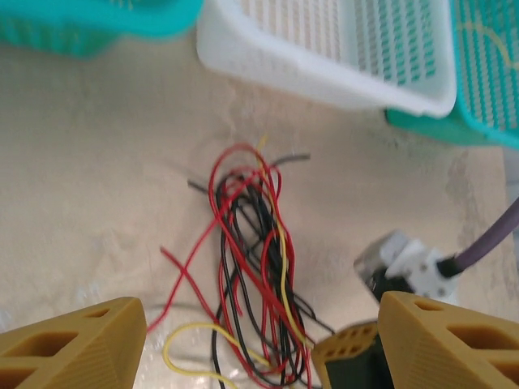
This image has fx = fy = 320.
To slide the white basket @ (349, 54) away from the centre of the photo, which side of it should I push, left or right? Left.
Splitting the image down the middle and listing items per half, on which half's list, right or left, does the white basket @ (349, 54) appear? Right.
